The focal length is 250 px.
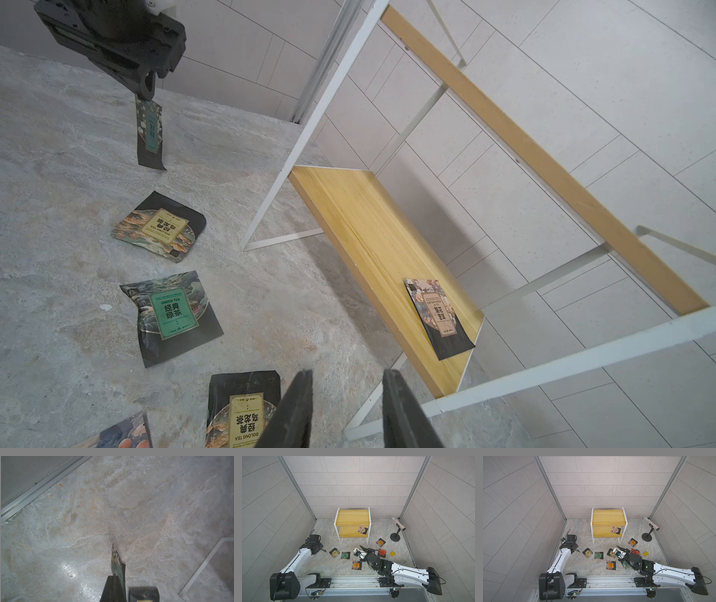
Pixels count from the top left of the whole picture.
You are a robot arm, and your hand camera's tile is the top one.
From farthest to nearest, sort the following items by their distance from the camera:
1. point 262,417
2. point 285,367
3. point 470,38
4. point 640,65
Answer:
point 470,38, point 640,65, point 285,367, point 262,417

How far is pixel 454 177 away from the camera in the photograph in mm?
605

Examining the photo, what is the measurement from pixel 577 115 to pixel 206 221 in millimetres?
680

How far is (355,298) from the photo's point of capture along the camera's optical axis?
18.94 inches

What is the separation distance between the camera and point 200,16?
518 mm

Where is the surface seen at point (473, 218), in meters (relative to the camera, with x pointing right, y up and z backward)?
(0.299, 0.040, -0.593)

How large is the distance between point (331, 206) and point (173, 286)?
0.697 feet

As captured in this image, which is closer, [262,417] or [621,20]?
[262,417]

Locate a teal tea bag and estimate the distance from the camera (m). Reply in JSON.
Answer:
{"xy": [150, 134], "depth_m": 0.359}

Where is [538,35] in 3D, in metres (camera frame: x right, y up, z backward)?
(0.369, 0.362, -0.482)

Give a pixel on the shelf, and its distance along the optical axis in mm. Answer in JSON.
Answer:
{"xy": [541, 162], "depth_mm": 166}

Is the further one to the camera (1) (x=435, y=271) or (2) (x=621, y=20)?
(2) (x=621, y=20)

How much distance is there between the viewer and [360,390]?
36.8 cm

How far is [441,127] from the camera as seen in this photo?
0.61m

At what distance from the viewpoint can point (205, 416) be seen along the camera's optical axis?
251 mm

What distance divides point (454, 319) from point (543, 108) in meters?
0.45

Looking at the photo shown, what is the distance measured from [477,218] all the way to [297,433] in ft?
2.03

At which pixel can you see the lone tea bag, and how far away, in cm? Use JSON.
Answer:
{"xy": [440, 317], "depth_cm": 29.7}

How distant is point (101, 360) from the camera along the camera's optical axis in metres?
0.23

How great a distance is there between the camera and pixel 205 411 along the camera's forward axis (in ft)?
0.83
